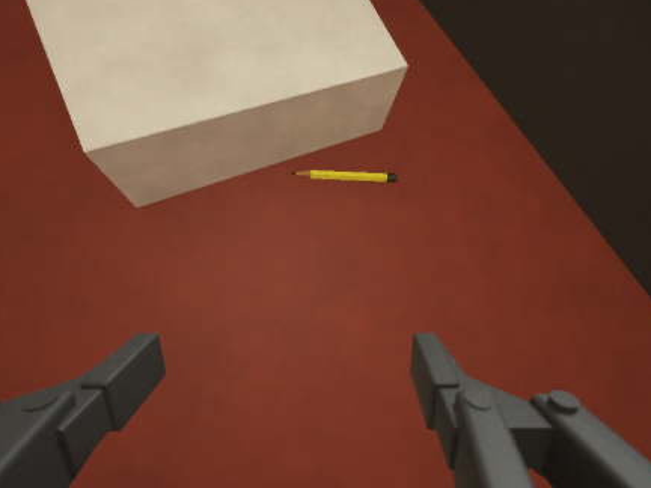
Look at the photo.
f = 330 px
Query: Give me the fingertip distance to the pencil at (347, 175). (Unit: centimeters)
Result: 25.7 centimeters
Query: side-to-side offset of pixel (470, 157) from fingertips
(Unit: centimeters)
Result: 15.2 centimeters right
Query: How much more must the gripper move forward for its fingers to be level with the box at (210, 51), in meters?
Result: 0.206 meters
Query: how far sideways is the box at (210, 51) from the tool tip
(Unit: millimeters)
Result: 80 millimeters left
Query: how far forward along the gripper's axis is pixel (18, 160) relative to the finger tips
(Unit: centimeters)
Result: 21.7 centimeters
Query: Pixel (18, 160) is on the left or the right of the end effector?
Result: left
